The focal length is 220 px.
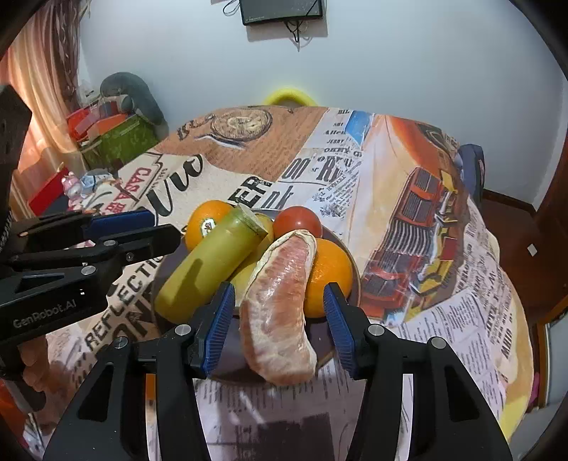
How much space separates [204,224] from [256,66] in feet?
3.80

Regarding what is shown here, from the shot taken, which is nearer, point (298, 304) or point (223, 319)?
point (223, 319)

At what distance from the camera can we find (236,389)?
0.14 metres

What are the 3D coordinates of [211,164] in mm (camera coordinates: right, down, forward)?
(-114, -123, 357)

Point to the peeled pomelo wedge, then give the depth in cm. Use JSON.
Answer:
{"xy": [280, 309], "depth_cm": 13.0}

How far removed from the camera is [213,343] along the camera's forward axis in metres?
0.07

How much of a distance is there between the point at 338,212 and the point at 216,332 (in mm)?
209

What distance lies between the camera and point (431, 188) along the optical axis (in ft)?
0.84

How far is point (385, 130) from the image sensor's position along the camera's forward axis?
1.115 feet

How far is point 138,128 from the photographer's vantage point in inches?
45.04

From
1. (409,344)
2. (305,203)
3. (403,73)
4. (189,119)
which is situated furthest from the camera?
(189,119)

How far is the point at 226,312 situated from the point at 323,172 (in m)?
0.26

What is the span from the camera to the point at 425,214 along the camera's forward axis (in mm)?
234

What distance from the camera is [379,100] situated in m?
0.90

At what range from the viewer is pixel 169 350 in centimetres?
6.1

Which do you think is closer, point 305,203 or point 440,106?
point 305,203

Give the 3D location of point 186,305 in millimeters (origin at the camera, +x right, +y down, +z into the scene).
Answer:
(-70, 55, 152)

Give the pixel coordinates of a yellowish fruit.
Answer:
(246, 275)

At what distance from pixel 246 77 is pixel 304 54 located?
34.2 cm
